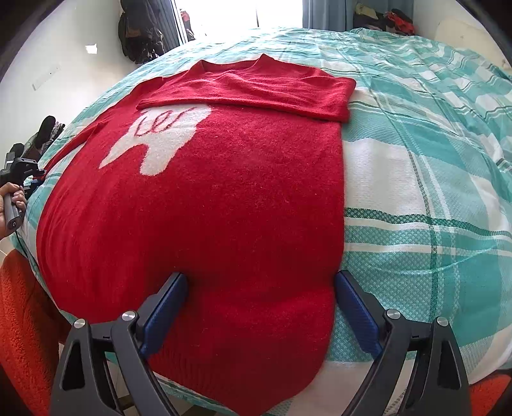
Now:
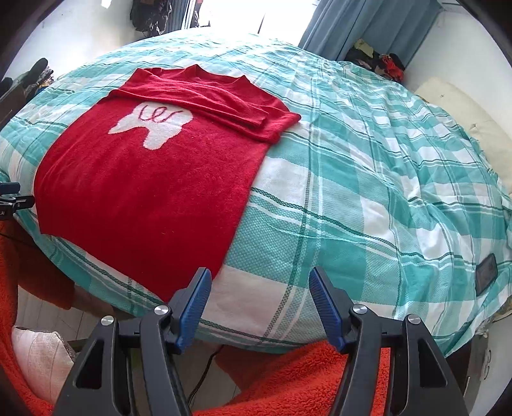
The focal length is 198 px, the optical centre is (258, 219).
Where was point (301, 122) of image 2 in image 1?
[358, 88]
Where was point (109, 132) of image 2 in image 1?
[100, 166]
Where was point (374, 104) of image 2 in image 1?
[410, 61]
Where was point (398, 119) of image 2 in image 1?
[439, 71]
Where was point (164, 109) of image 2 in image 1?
[168, 113]
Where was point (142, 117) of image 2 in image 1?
[139, 132]
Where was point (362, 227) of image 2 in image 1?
[487, 221]
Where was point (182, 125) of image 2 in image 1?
[197, 124]
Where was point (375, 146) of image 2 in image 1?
[442, 103]
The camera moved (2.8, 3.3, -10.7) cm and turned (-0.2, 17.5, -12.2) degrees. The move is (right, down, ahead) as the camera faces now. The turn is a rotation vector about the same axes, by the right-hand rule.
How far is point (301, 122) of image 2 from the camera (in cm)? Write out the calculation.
Same point in image 1: (358, 88)
Lens distortion: too large to triangulate
Estimated depth: about 37.1 cm
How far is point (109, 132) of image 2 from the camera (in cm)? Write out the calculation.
Same point in image 1: (100, 166)
Lens distortion: too large to triangulate
Estimated depth: about 20.4 cm
